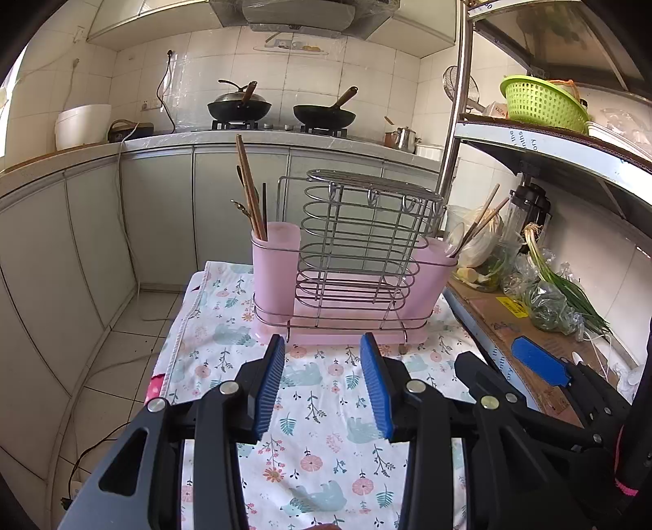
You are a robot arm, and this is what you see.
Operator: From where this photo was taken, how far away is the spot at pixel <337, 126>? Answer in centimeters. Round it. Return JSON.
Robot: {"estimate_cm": 109}
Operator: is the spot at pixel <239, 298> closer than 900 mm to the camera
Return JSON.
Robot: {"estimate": true}
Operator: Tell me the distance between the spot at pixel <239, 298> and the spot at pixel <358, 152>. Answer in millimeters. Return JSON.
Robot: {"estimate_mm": 807}
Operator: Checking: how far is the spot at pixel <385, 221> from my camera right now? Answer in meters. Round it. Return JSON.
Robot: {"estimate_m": 1.12}
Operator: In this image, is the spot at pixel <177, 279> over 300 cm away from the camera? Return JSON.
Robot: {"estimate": false}
